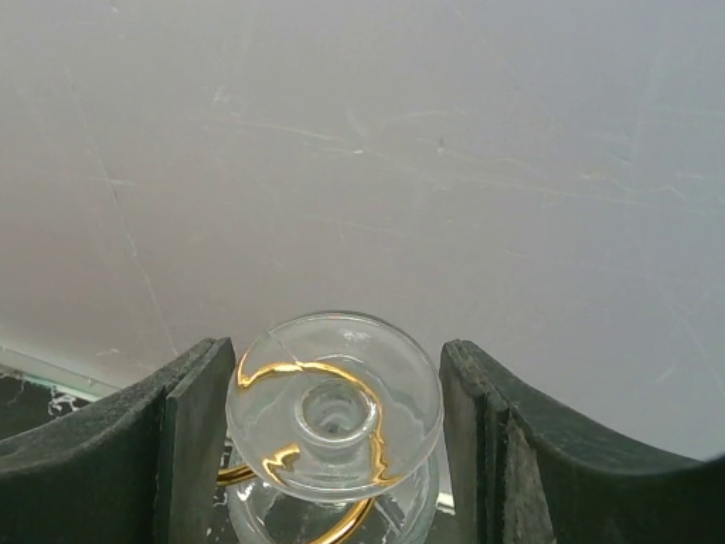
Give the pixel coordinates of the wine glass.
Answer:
(333,417)

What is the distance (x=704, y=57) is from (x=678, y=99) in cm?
1.7

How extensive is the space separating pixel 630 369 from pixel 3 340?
56.9 centimetres

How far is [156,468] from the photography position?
8.8 cm

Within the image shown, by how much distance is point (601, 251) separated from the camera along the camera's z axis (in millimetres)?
262

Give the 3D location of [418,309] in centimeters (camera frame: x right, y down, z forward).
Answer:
(3.3, 2.2, 32.9)

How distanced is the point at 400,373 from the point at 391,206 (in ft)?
0.499

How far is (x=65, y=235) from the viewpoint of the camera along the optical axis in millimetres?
399

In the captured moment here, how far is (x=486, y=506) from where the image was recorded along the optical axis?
0.094m

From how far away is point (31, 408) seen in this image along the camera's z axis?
0.506m

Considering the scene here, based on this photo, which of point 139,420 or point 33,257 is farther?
point 33,257

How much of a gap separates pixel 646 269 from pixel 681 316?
0.035m

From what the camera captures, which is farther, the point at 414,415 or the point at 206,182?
the point at 206,182

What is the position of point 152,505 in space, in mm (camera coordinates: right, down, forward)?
(-33, 36, 86)

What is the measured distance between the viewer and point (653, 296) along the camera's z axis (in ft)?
0.883

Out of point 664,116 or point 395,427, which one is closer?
point 395,427

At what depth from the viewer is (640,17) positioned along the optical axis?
19.2 cm

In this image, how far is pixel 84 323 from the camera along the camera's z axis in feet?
1.573
